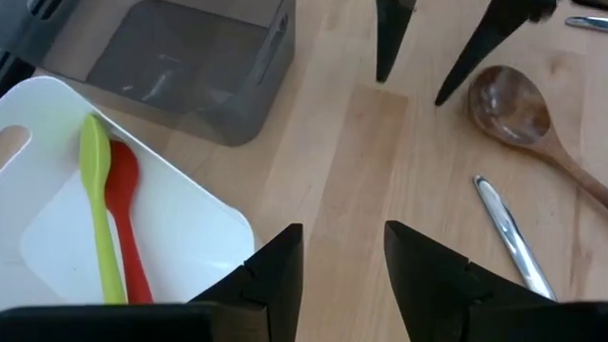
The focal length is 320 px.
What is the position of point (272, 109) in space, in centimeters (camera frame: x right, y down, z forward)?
(-2.8, -5.4, 28.5)

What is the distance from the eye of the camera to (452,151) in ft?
0.85

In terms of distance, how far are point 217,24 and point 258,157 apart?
0.14 meters

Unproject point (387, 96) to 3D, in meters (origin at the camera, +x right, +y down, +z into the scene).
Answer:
(0.073, -0.065, 0.279)

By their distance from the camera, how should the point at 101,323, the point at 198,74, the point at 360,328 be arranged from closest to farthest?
the point at 101,323 < the point at 360,328 < the point at 198,74

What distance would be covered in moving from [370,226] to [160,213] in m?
0.17

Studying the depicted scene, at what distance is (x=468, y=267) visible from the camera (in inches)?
2.73

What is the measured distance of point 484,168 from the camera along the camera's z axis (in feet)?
0.83

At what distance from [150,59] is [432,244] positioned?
0.31 meters

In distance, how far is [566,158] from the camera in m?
0.24

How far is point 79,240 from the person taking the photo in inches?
10.20

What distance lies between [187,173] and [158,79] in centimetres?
9.9

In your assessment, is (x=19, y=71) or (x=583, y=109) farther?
(x=19, y=71)

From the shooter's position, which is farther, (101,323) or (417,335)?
(417,335)

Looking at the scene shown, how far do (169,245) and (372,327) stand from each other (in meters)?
0.17

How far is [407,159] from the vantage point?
0.854 feet

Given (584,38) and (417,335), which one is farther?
(584,38)

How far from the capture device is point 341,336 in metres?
0.22

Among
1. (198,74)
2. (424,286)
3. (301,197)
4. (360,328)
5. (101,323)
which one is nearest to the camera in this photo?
(101,323)

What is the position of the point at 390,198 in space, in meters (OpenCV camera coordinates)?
(0.068, 0.022, 0.251)

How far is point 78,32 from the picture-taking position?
304mm

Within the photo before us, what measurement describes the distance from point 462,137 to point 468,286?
23.0 cm

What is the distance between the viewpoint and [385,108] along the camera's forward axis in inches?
10.87
